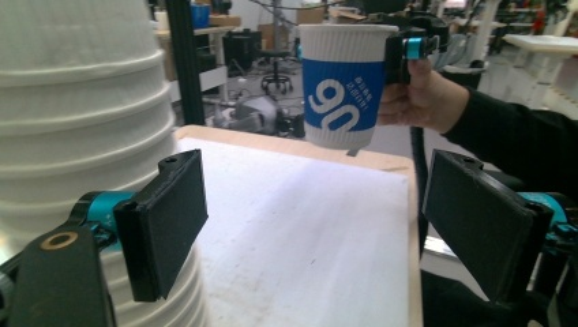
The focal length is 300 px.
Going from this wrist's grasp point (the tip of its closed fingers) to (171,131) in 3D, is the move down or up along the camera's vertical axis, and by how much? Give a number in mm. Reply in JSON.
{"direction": "up", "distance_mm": 22}

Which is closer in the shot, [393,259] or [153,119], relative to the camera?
[153,119]

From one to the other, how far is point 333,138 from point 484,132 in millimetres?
233

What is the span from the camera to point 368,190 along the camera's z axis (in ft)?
1.710

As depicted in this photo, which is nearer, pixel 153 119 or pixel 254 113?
pixel 153 119

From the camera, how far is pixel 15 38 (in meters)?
0.084

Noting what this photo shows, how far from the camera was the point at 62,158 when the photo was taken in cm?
10.0

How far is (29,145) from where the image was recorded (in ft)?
0.312

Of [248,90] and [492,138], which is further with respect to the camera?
[248,90]

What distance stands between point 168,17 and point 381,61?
136.3 centimetres

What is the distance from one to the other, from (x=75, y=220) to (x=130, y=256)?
0.82 inches

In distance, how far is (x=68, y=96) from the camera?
0.309 ft

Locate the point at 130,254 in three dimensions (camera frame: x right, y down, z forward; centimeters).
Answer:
(-3.7, 2.1, 6.8)

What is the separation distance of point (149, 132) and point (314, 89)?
0.431ft

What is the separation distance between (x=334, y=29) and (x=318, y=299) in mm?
271

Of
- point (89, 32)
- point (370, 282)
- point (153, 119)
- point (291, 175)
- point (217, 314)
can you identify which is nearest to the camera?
point (89, 32)

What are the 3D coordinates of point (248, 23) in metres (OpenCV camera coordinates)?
(-0.588, -2.027, 4.278)

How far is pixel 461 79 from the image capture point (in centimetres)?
251.3

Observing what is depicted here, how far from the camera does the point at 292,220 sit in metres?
0.444

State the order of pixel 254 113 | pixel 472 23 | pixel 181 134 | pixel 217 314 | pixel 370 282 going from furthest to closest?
pixel 472 23
pixel 254 113
pixel 181 134
pixel 370 282
pixel 217 314

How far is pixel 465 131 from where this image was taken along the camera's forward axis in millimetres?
355

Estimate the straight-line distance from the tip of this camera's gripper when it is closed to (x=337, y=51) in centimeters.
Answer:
12.1

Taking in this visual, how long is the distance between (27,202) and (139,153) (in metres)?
0.039

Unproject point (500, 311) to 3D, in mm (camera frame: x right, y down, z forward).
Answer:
(250, 175, 346)

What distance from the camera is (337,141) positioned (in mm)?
233

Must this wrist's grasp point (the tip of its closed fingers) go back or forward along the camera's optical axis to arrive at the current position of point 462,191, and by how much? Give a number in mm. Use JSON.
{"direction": "back", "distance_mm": 29}

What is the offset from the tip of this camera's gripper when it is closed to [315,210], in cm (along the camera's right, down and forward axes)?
(3.2, 6.7, 35.2)
